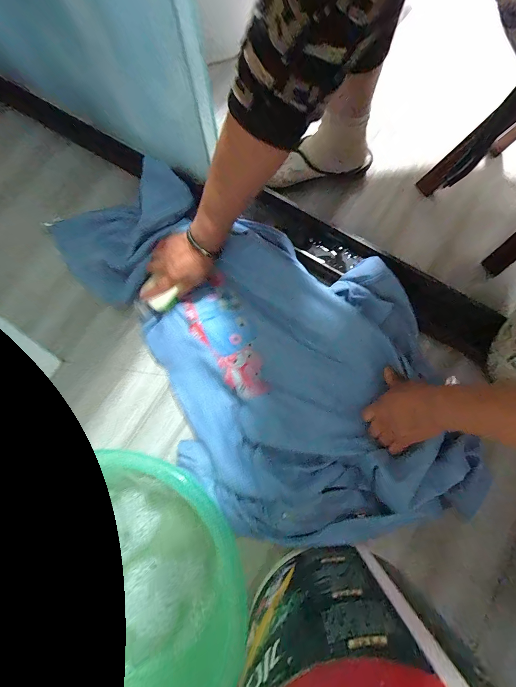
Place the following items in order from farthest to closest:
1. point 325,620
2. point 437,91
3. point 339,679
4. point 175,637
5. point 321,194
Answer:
point 321,194, point 437,91, point 175,637, point 325,620, point 339,679

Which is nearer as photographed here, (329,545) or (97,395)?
(329,545)

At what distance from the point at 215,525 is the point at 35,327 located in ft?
1.471

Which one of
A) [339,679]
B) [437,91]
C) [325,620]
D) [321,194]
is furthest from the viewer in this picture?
[321,194]

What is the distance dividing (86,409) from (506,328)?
2.231 feet

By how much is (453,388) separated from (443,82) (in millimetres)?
429

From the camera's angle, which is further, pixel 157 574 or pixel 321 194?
pixel 321 194

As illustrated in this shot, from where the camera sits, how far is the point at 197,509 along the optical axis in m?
0.411

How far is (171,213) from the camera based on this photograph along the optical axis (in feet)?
1.544

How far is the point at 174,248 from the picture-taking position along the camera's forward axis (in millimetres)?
448

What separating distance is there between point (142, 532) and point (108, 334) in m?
0.321

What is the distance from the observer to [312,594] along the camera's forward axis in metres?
0.306

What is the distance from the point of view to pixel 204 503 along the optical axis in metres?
0.415

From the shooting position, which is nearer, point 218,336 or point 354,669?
point 354,669

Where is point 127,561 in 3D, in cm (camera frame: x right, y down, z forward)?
(-18.5, 30.8, 38.8)

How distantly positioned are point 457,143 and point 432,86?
106 millimetres

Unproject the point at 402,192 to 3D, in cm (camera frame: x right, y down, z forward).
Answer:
(29.5, -30.9, 56.1)

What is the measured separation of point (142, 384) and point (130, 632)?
0.337m

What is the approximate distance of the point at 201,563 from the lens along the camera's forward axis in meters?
0.388

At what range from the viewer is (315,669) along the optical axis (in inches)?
8.69

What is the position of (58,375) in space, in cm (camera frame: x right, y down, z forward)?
(-34.6, 5.6, 47.5)

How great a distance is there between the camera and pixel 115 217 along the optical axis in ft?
1.663

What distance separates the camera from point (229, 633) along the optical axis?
1.136ft
